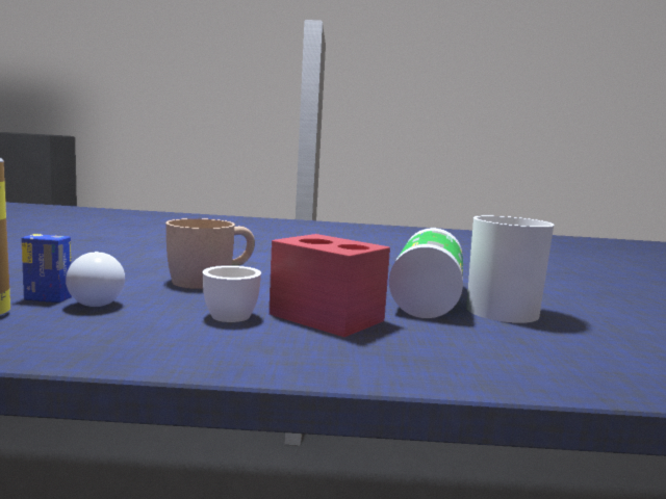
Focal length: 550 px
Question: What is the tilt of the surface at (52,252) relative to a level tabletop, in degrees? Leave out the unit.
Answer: 90

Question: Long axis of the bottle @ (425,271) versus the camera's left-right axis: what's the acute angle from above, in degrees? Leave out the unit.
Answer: 77

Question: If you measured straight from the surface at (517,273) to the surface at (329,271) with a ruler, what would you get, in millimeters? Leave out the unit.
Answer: 188

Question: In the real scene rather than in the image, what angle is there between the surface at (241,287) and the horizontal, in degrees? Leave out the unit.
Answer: 88

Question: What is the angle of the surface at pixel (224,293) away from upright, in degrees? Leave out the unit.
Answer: 5

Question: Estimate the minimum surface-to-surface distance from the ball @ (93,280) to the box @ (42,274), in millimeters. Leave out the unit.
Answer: 9

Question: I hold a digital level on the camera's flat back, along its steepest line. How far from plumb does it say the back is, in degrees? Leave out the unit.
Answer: 10

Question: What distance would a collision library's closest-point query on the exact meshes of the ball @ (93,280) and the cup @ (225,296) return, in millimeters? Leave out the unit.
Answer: 76

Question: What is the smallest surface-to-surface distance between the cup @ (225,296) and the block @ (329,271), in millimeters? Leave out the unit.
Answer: 10

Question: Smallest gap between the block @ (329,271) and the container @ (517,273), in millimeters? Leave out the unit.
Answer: 100

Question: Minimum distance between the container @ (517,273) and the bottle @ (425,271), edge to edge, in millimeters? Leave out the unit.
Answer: 6

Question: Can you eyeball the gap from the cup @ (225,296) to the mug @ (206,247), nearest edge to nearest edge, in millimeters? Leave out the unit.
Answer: 70

